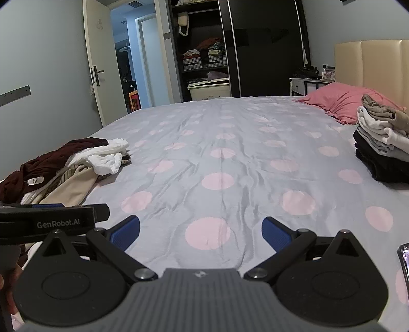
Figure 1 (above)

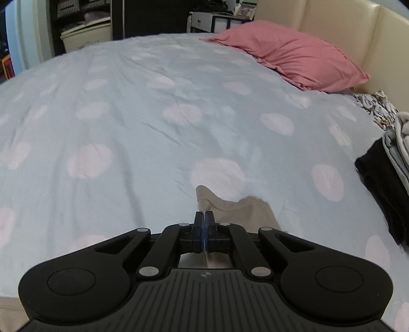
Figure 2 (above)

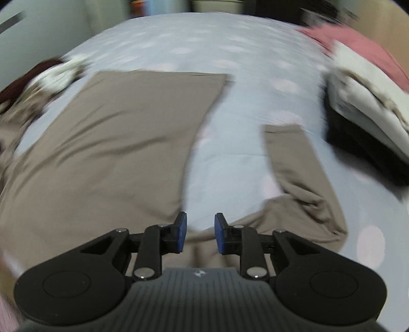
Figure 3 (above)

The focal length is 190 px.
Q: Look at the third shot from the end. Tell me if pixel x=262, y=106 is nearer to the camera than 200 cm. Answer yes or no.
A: yes
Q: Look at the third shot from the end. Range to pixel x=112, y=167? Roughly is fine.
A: 48 cm
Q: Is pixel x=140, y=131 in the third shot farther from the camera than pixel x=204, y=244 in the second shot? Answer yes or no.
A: yes
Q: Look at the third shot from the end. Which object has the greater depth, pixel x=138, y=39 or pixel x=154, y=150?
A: pixel x=138, y=39
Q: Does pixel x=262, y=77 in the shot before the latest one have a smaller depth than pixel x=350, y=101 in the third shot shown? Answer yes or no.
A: no
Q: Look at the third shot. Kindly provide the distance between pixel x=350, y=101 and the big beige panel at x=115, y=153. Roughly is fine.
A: 35 cm
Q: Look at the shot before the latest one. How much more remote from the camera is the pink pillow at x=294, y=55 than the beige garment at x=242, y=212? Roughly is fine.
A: 33 cm
